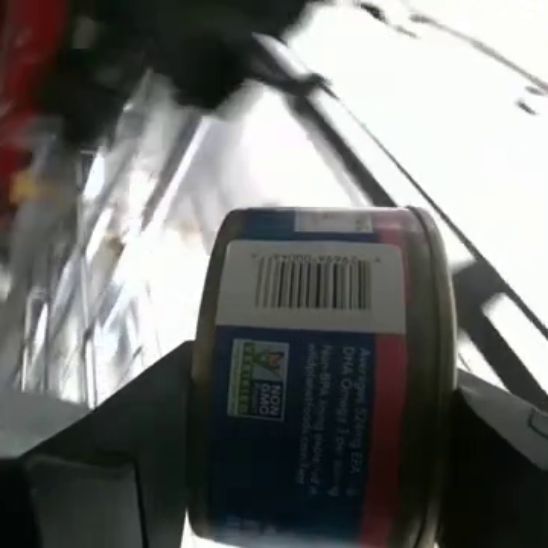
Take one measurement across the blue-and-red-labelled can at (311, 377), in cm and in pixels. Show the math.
Real span ≈ 4.2 cm
Edges: (192, 377), (454, 377)
Apparent span = 454 - 192 = 262 px
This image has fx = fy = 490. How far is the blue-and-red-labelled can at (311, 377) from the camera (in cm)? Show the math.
Depth = focal length × real span / apparent span = 490 × 4.2 / 262 = 7.9 cm
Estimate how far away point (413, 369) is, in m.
0.077
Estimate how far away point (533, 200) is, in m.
1.954
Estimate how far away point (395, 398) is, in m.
0.076
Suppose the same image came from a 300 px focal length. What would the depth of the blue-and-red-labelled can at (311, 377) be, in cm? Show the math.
Depth = focal length × real span / apparent span = 300 × 4.2 / 262 = 4.8 cm
